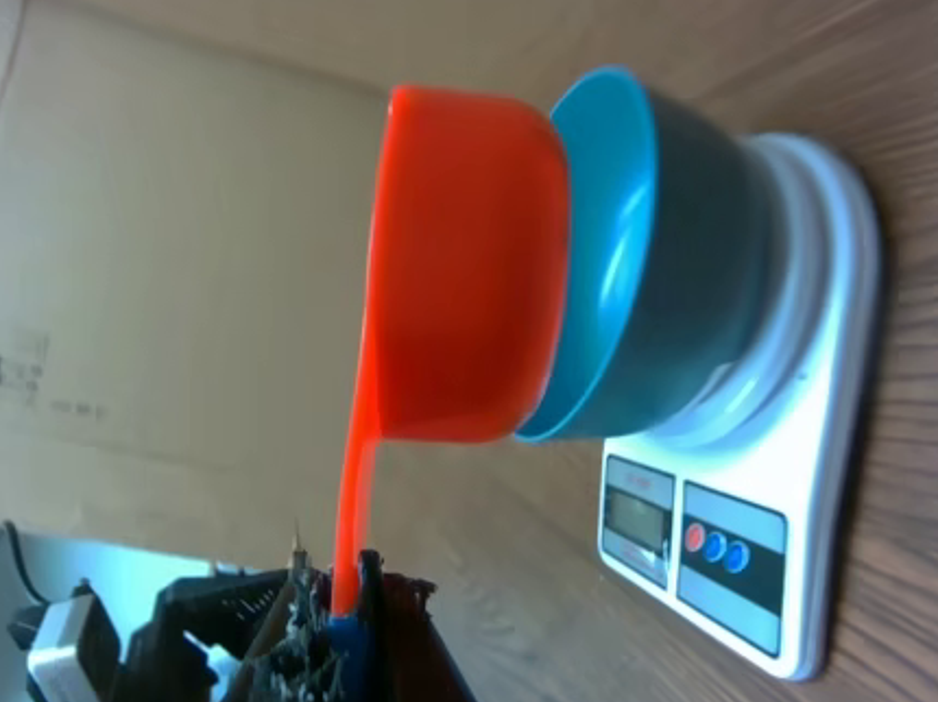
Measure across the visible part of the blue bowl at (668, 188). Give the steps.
Actual size: about 13.1 cm
Edges: (633, 432), (670, 101)
Size in the image = sqrt((670 - 633)^2 + (432 - 101)^2) = 333 px
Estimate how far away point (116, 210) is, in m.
1.034
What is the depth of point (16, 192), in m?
1.017
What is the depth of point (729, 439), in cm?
29.9
